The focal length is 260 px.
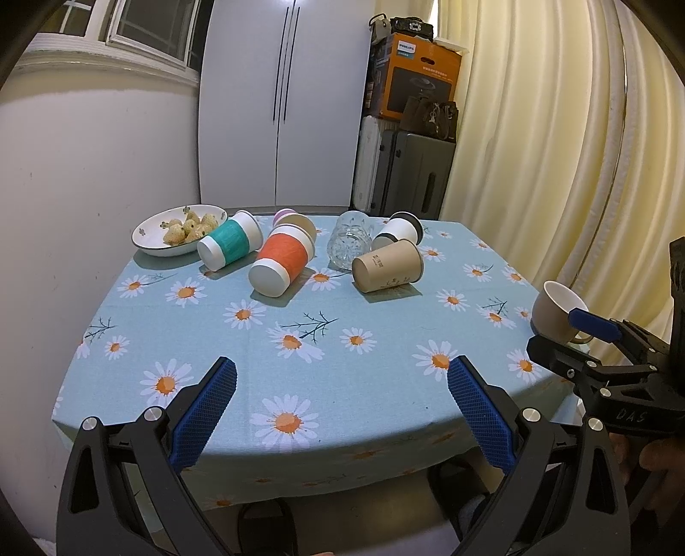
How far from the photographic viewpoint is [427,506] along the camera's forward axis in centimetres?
43.6

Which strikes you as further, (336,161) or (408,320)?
(336,161)

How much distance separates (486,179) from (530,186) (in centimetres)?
24.9

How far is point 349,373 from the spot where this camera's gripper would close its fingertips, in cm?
14.7

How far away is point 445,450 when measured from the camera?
323 millimetres

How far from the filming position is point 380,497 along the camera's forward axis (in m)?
0.461

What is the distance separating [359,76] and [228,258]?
5.046ft

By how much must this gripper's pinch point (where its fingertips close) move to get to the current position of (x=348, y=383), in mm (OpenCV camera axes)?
(5, 63, 125)

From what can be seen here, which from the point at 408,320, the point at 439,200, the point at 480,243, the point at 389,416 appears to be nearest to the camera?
the point at 389,416

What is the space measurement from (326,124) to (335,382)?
1584 millimetres

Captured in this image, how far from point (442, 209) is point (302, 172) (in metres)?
0.886

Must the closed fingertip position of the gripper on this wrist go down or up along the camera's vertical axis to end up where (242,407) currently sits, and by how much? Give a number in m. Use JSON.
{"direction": "down", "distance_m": 0.078}

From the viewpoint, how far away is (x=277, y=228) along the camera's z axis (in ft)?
1.239

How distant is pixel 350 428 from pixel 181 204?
1469 mm

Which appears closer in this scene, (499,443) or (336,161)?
(499,443)

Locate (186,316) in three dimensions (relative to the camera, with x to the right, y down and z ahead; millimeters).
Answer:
(-203, 39, 297)

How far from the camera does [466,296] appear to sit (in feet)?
1.332

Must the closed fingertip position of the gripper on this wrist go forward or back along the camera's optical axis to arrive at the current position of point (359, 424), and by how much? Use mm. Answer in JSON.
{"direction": "forward", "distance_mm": 87}

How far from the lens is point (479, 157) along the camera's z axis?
3.522 feet

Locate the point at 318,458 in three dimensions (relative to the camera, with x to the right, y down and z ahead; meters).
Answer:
(-0.024, 0.159, 0.206)

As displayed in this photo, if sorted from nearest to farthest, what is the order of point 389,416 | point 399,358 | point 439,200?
point 389,416, point 399,358, point 439,200

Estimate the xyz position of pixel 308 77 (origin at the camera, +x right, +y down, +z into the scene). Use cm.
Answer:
(-20.9, -123.1, 119.2)

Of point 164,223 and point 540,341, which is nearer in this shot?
point 540,341

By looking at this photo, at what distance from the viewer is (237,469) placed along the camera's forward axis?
0.195 metres

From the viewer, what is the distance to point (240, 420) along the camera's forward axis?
0.204 meters

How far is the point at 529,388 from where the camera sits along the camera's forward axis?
26.0cm

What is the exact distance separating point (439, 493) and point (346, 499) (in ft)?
0.715
